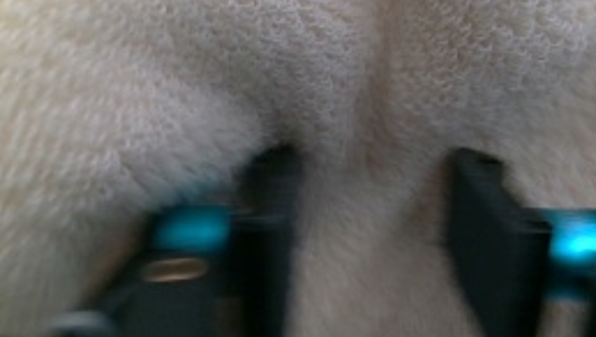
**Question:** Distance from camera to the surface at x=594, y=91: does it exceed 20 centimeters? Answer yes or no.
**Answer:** no

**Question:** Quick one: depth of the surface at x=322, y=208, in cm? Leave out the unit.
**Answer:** 10.6

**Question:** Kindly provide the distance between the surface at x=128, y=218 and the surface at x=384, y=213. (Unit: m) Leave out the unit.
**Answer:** 0.053

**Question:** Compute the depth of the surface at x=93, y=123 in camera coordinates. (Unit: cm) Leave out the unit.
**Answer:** 7.8

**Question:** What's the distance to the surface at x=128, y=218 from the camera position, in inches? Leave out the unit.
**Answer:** 3.3

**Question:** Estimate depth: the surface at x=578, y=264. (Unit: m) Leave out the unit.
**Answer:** 0.072

